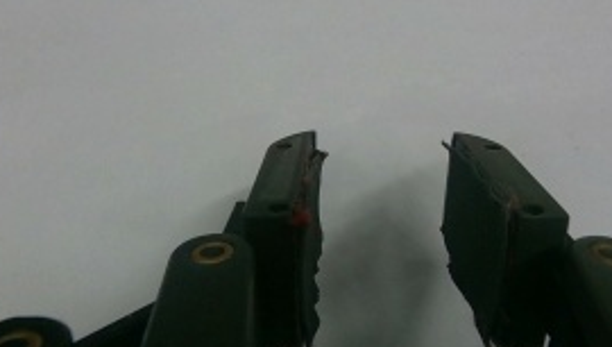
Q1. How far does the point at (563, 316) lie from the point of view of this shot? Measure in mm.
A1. 69 mm

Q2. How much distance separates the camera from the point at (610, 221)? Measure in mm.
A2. 131 mm

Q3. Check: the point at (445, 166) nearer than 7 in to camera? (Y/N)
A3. Y

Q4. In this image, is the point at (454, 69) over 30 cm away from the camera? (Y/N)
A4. N

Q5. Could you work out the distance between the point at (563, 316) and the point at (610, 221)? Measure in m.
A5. 0.079 m

